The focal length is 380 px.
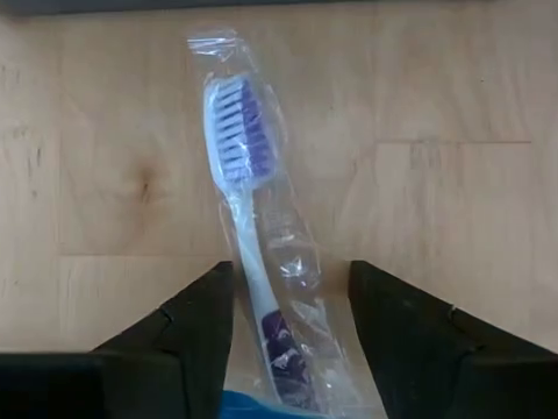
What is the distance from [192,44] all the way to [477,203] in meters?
0.09

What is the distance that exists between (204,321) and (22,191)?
0.07 meters

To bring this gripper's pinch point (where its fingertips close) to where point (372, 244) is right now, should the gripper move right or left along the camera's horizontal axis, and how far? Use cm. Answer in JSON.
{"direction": "right", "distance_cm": 2.3}

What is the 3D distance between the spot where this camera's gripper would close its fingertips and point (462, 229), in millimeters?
51

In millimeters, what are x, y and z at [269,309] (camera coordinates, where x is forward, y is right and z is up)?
(102, -3, -27)

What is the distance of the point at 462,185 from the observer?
0.11 meters

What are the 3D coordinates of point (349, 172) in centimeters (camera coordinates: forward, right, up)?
(10.8, 2.0, 1.0)

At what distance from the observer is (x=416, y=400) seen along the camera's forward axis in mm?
72

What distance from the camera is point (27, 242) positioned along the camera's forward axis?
0.10 metres

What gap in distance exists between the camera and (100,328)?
0.333 ft

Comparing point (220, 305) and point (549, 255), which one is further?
point (549, 255)

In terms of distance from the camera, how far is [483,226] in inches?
4.36

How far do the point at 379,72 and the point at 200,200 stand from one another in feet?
0.21

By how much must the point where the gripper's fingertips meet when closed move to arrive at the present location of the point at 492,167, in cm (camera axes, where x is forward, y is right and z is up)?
(0.2, 5.8, 3.1)

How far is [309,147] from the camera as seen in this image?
4.22 inches

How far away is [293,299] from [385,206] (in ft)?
0.12

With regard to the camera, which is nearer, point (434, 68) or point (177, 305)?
point (177, 305)

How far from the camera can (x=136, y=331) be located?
63 mm

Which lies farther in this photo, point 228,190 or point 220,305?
point 228,190

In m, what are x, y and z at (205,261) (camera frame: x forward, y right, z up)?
(0.104, -0.021, -0.015)

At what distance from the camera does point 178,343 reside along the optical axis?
2.32 inches

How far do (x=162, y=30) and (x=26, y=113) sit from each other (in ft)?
0.15

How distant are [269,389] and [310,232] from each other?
0.146 ft

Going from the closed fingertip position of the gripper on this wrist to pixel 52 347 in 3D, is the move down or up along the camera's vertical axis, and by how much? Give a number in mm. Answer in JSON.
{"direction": "down", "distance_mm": 20}

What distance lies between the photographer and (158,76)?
0.343 feet
